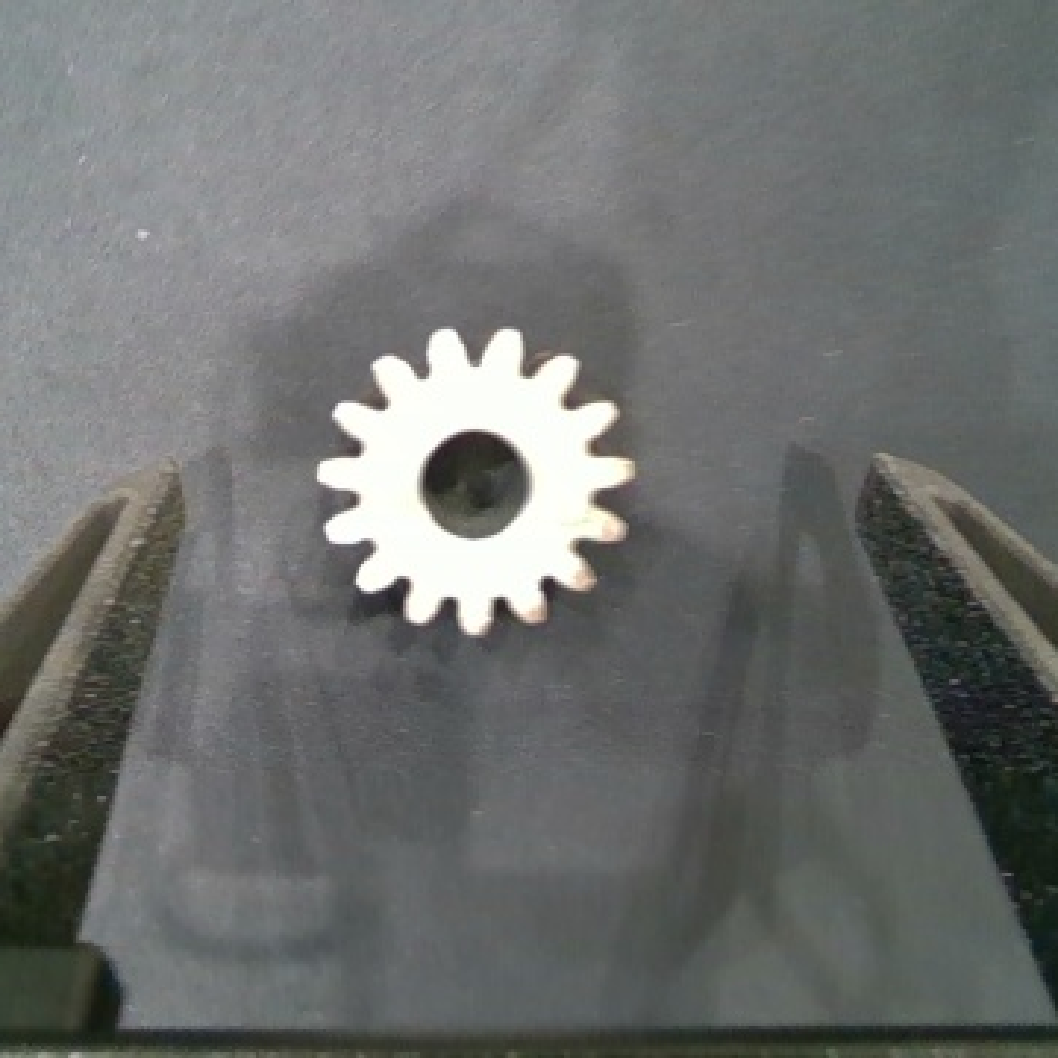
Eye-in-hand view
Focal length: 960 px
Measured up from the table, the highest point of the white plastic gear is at 2.3 cm.
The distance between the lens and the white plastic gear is 13.1 cm.
